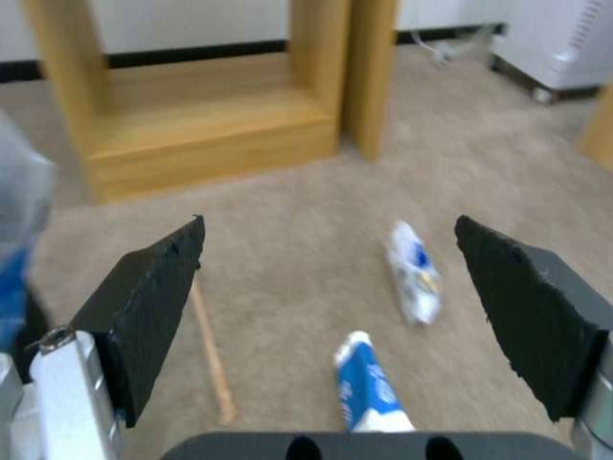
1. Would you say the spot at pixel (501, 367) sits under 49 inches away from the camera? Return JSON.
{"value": true}
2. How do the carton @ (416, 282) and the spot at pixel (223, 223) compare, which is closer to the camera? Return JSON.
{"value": "carton @ (416, 282)"}
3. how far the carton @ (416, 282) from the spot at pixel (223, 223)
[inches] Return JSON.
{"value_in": 16.3}
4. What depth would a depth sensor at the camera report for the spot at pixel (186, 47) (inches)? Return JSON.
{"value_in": 47.3}
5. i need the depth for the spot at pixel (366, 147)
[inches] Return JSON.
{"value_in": 33.6}
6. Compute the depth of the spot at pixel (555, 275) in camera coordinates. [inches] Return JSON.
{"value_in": 3.3}
